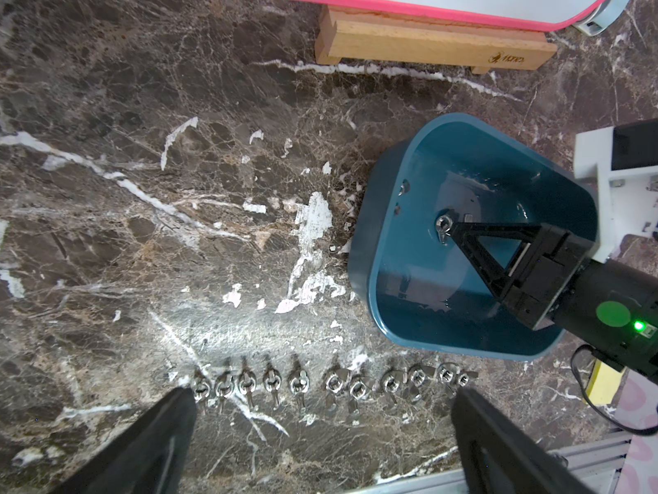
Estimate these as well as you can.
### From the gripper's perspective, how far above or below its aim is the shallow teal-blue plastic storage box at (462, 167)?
up by 1.2 inches

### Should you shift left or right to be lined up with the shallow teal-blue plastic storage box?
right

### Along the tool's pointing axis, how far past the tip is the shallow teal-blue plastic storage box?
8.3 inches

